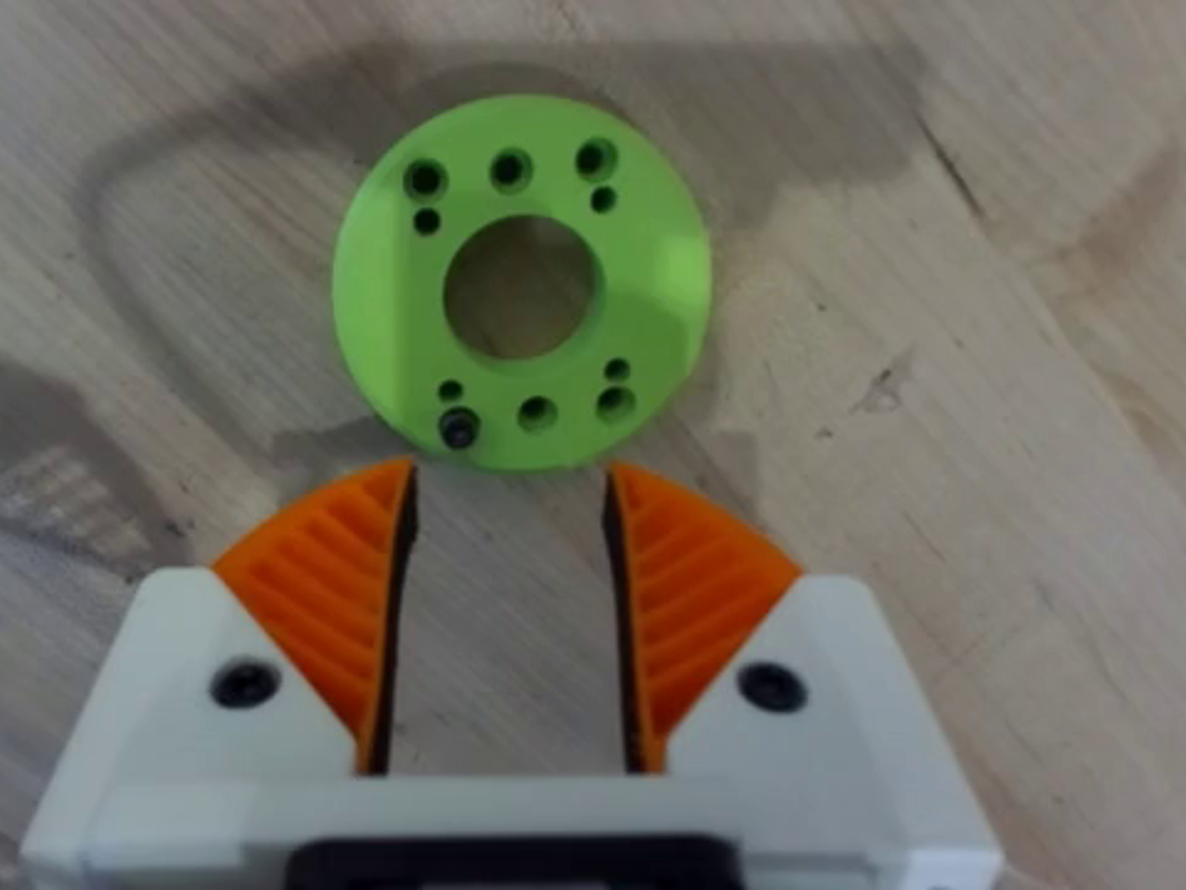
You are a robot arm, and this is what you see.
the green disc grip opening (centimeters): 8.8
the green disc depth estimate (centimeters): 20.9
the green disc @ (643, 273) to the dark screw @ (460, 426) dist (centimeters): 5.6
